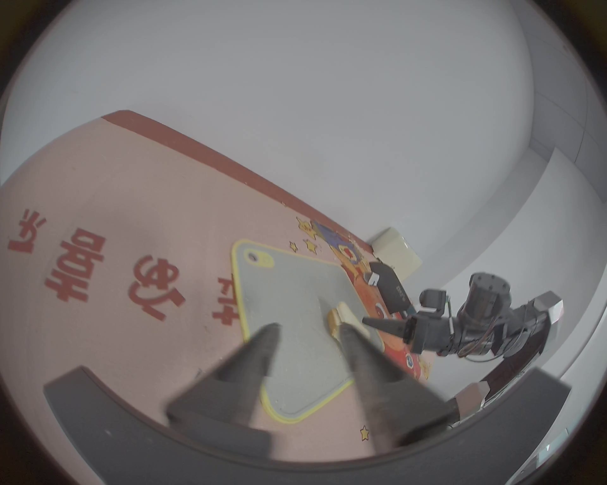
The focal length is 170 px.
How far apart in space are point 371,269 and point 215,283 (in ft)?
1.45

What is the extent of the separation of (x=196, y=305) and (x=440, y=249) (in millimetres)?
1756

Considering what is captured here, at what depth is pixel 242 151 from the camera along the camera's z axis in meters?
0.36

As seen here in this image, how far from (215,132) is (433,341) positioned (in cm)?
56.4

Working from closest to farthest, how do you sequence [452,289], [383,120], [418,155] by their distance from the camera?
[383,120] → [418,155] → [452,289]

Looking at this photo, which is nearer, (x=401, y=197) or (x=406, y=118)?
(x=406, y=118)

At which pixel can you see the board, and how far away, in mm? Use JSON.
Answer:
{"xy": [297, 316], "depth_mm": 183}

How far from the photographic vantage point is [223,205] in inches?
9.04

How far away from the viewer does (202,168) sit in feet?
0.82

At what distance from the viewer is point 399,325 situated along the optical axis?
0.21m

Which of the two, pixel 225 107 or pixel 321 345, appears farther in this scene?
pixel 225 107

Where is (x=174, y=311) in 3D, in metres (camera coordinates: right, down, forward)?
(-0.100, 0.053, 0.101)

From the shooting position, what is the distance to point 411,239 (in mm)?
951

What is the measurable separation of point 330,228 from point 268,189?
24.6 cm

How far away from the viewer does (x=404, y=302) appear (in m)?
0.38

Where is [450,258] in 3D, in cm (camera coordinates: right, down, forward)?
(128.4, 14.0, 114.3)

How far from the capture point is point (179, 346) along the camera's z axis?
0.09 m

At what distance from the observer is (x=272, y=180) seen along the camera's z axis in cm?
44.2
